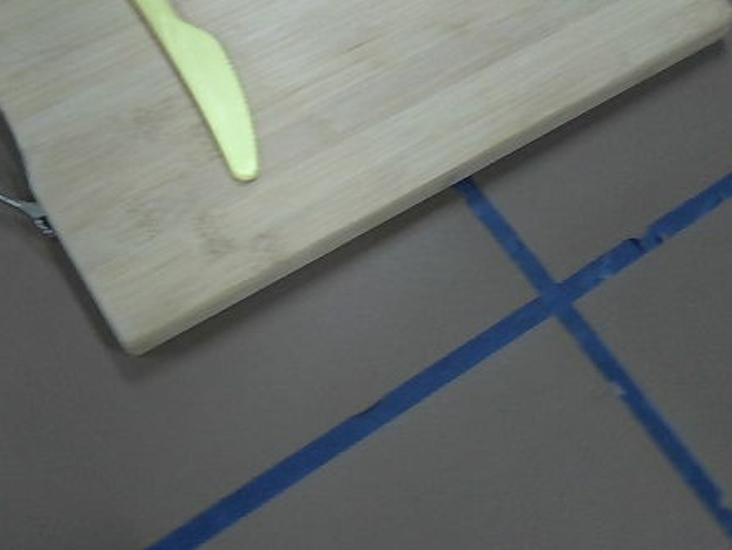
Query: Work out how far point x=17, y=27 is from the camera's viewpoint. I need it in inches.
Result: 13.0 in
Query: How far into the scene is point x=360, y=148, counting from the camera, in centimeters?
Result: 33.0 cm
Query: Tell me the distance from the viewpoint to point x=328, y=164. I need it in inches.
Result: 12.8 in
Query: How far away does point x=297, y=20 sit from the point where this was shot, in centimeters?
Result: 34.7 cm
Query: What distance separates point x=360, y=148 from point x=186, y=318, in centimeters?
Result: 10.3 cm
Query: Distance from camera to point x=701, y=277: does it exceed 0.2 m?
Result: yep
